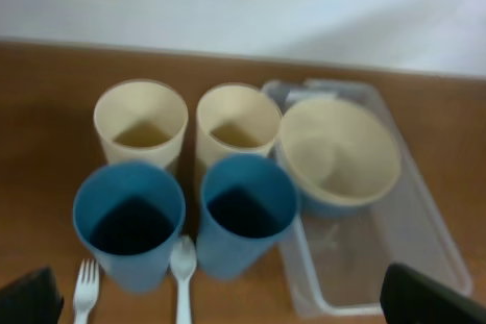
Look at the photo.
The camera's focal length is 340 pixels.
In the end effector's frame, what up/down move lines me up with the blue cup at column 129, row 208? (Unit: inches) The up/down move of the end effector in its own frame that lines it up with the blue cup at column 129, row 208 is 5.3 inches down.
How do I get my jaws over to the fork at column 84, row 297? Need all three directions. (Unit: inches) The move is 6.3 inches to the left, 9.3 inches down and 8.2 inches forward.
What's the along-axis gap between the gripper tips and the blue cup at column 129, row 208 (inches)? 9.3 inches or so.
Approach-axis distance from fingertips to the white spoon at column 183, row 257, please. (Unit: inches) It's 10.1 inches.
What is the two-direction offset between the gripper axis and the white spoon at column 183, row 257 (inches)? The in-plane displacement from the gripper axis to the white spoon at column 183, row 257 amounts to 2.0 inches to the left and 8.7 inches down.
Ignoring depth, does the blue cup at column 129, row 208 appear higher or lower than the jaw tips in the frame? In the frame, the blue cup at column 129, row 208 appears higher than the jaw tips.
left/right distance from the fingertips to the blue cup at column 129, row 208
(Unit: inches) I'd say 4.0 inches to the left.
